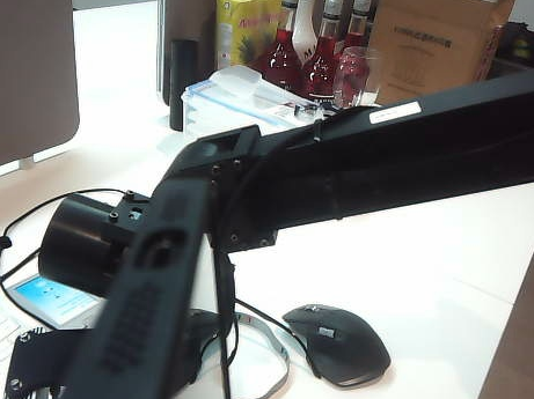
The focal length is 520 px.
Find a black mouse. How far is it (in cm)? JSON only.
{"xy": [349, 354], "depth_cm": 53.7}
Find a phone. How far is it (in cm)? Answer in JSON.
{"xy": [63, 305], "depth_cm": 57.8}
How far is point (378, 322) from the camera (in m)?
0.63
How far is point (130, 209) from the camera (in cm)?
33.1
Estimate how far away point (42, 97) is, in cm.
77.4
